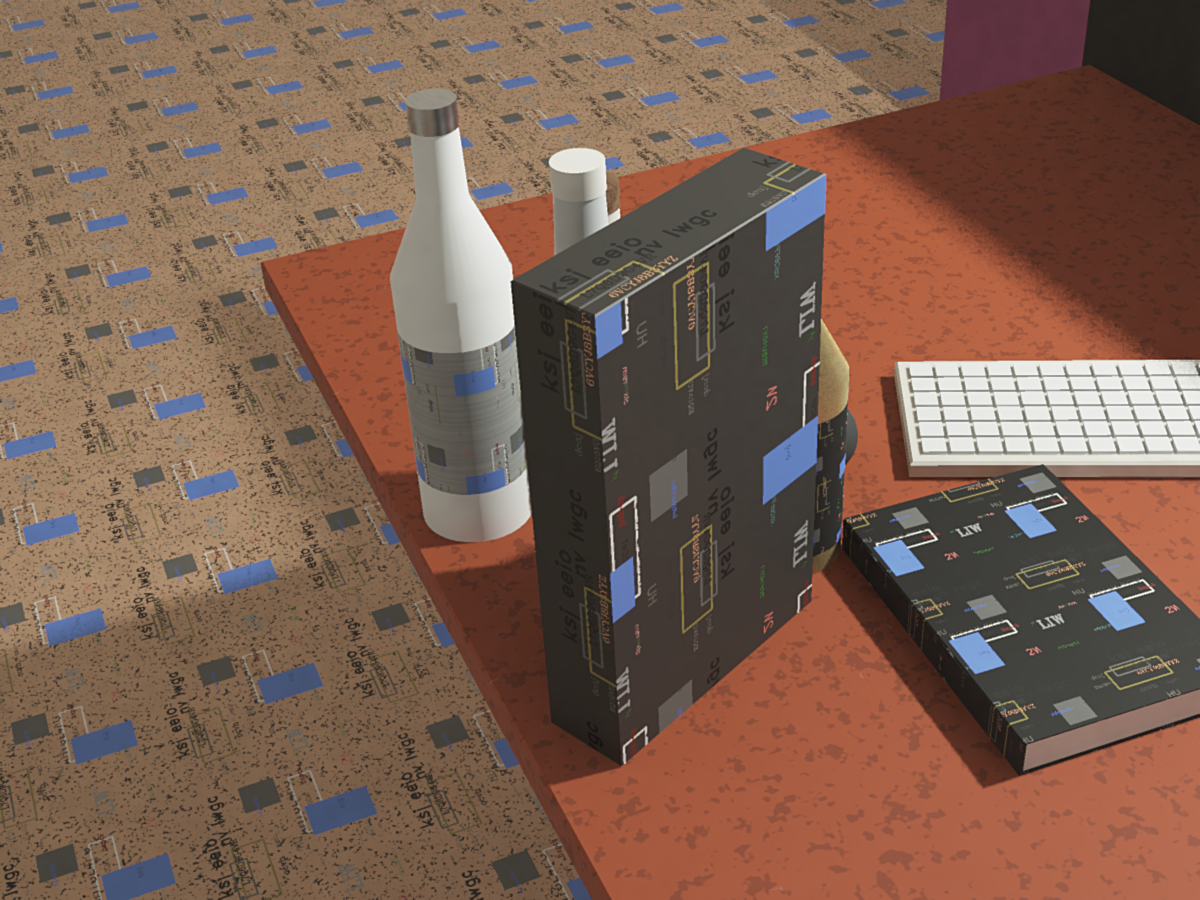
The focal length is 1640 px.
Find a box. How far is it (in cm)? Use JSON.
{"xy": [673, 442], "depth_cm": 84.2}
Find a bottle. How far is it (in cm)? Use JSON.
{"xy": [458, 342], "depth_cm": 100.6}
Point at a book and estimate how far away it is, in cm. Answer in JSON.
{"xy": [1033, 615], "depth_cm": 97.5}
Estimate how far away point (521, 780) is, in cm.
190.1
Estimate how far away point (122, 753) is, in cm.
196.8
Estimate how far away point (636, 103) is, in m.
3.434
